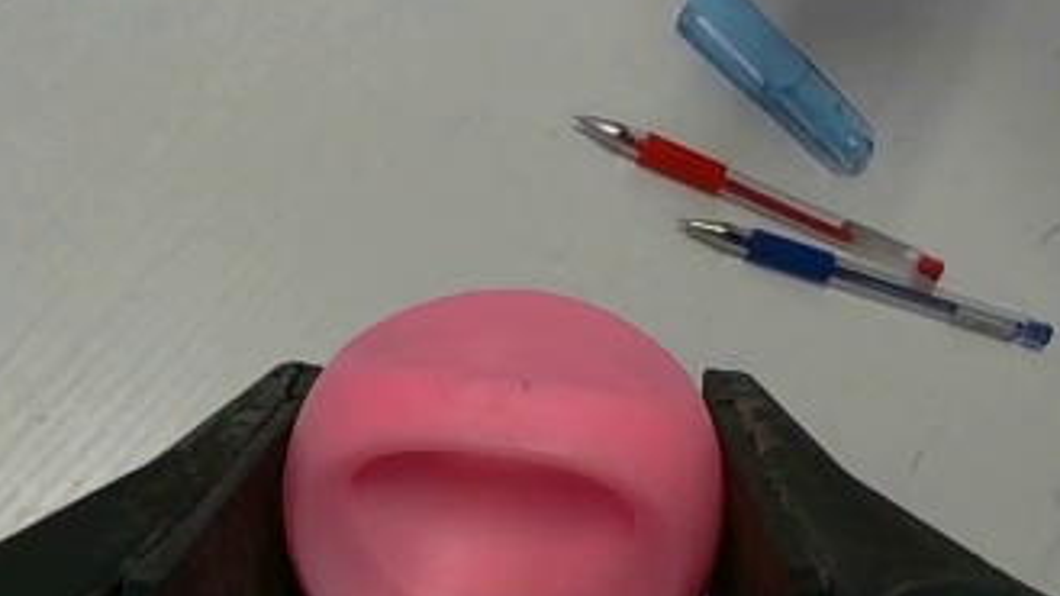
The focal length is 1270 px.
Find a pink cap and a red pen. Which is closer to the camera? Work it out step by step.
Pink cap: pixel (501, 484), depth ≈ 11.7 cm
Red pen: pixel (652, 149), depth ≈ 42.6 cm
Comparison: 11.7 < 42.6
Closer: pink cap
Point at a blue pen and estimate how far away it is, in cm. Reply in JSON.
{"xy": [781, 252], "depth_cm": 42.2}
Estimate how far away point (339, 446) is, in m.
0.118
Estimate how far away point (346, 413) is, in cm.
11.9
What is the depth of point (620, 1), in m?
0.459
